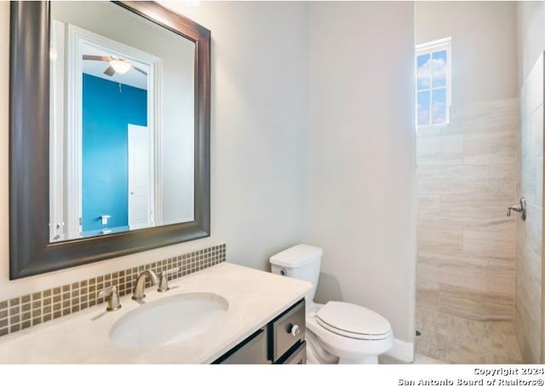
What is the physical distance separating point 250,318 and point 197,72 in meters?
1.09

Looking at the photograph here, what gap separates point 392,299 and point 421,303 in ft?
3.72

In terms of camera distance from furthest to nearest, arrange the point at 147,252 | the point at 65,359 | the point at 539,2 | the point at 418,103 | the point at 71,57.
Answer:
the point at 418,103 → the point at 539,2 → the point at 147,252 → the point at 71,57 → the point at 65,359

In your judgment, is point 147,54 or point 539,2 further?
point 539,2

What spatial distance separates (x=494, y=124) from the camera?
2.35m

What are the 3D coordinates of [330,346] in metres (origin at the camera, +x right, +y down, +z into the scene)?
(0.31, 0.82, 1.47)

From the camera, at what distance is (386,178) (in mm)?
1875

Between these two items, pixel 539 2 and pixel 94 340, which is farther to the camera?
pixel 539 2

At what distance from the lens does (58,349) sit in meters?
0.70

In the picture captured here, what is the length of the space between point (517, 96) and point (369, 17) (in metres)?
1.45

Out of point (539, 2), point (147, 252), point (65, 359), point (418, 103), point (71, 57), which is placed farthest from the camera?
point (418, 103)

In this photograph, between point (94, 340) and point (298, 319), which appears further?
point (298, 319)

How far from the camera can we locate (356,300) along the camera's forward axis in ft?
6.57

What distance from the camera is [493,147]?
2355mm

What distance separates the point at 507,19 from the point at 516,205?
5.22 feet

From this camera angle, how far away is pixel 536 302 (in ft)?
4.97

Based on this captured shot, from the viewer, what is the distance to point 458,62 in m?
2.52

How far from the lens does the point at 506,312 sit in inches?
93.0

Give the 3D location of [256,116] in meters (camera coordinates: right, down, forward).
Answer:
(-0.10, -0.47, 1.66)

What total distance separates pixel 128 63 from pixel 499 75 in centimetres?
286

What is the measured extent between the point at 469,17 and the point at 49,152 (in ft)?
10.8

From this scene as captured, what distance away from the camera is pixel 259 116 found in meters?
1.68

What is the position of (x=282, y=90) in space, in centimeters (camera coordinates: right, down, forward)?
(7, -70, 188)
